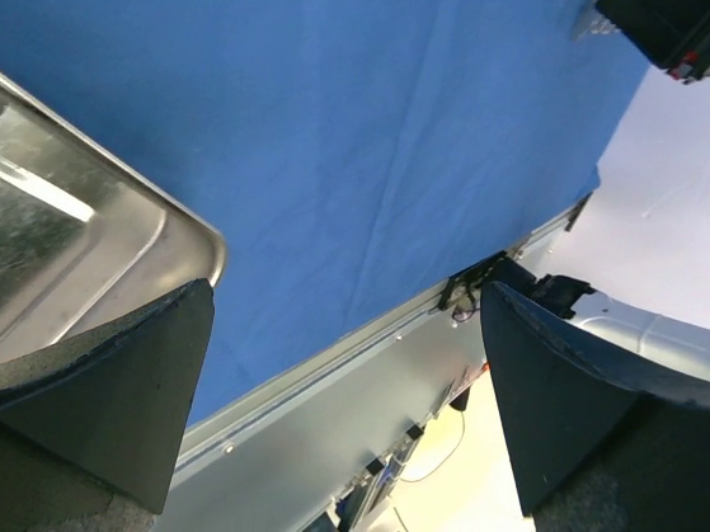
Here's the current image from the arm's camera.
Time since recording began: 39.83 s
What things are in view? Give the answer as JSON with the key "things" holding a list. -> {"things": ["metal tray", "blue cloth", "gripper fingers", "metal table edge", "black object at the top right", "cable"]}
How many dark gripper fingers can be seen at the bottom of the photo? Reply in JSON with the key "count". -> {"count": 2}
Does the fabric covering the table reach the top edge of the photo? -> Yes, it does.
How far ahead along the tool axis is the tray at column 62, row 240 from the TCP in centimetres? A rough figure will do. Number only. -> 5
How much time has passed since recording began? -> 39.83 s
